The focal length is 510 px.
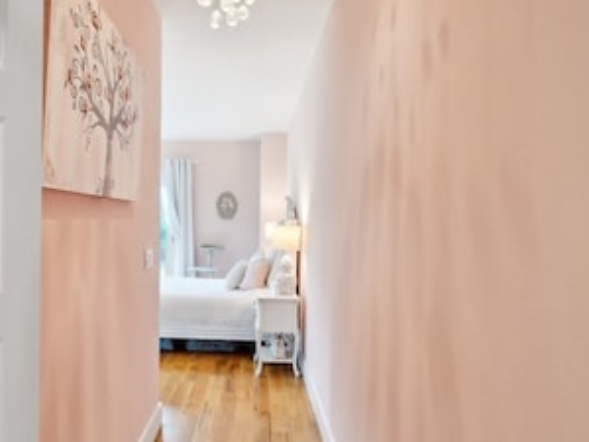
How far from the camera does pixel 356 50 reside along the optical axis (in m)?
2.37

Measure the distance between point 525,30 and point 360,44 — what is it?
1443 mm

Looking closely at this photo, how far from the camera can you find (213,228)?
803 centimetres

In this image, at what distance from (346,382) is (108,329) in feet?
3.90

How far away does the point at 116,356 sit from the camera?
218cm

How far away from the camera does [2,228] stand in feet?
2.62

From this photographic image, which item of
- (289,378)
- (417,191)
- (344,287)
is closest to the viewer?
(417,191)

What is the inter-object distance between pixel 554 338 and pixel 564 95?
0.37m

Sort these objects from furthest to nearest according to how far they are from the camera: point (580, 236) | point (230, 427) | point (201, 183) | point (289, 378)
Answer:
1. point (201, 183)
2. point (289, 378)
3. point (230, 427)
4. point (580, 236)

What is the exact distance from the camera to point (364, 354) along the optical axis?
2164 millimetres

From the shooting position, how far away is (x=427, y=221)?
4.56ft

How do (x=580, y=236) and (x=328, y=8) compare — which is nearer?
(x=580, y=236)

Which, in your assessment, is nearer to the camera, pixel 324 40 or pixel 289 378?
pixel 324 40

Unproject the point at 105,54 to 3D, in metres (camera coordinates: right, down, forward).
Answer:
(-0.71, -0.61, 1.78)

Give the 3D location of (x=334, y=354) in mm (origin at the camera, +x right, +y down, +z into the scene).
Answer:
(202, 757, 2943)

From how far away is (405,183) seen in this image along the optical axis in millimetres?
1591

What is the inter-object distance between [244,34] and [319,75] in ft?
2.00

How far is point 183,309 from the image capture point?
200 inches

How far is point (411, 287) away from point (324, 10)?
84.6 inches

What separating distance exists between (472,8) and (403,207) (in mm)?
640

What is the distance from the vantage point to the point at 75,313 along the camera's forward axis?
1.66m

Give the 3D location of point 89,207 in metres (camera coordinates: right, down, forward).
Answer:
(-0.77, -0.05, 1.79)

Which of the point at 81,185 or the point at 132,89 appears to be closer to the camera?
the point at 81,185
